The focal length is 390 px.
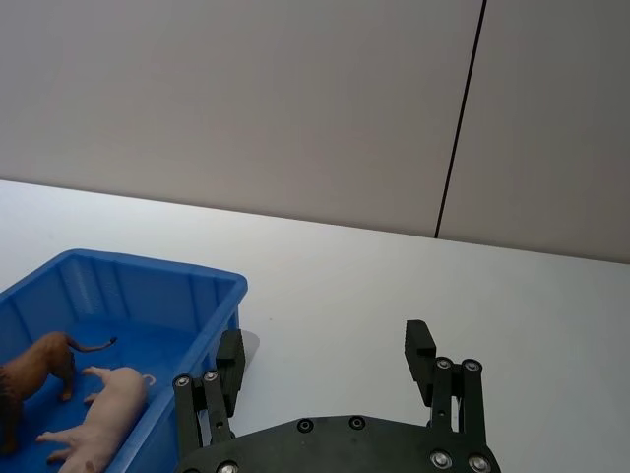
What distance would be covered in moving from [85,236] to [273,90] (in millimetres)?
315

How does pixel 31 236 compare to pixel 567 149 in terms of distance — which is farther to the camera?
pixel 31 236

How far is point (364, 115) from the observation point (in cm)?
48.9

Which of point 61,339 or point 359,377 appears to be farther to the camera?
point 359,377

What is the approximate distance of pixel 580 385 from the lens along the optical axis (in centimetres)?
33.6

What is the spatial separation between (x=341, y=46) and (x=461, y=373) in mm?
418

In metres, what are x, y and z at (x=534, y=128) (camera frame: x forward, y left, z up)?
(0.447, -0.255, 0.126)

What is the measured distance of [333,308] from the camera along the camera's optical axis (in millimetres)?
411

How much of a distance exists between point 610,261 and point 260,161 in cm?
48.6

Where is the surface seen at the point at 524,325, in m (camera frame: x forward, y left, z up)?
(0.395, -0.215, -0.091)

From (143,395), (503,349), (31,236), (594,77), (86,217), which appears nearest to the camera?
(143,395)

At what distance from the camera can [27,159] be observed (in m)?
0.639

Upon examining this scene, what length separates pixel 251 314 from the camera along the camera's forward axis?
15.73 inches

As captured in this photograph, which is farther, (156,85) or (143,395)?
(156,85)

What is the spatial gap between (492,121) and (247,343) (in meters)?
0.373

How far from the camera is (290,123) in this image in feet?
1.699

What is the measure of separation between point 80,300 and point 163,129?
0.971 ft

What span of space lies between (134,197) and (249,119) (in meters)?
0.250

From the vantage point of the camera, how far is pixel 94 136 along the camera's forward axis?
59.3 cm

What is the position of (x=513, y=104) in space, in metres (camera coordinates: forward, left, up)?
(0.441, -0.228, 0.152)

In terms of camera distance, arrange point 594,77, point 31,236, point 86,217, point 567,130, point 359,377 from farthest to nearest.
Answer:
point 86,217 → point 31,236 → point 567,130 → point 594,77 → point 359,377

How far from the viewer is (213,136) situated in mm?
554

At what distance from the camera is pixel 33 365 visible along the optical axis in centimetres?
26.8
